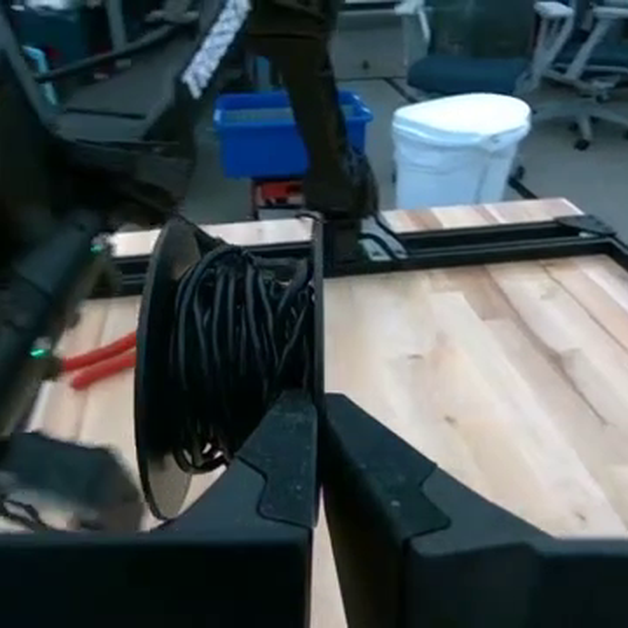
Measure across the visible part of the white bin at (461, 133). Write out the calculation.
Real span: about 39.0 cm
Opposite edges: (395, 153), (517, 149)
Span in the image = sqrt((517 - 395)^2 + (153 - 149)^2) = 122 px
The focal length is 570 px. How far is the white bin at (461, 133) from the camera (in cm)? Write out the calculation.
Distance = focal length * real span / span in the image = 570 * 39.0 / 122 = 182.2 cm
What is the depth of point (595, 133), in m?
3.453
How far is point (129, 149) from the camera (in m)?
0.266
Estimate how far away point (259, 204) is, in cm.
230.7
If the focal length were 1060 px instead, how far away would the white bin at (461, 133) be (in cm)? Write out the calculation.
Distance = focal length * real span / span in the image = 1060 * 39.0 / 122 = 338.9 cm
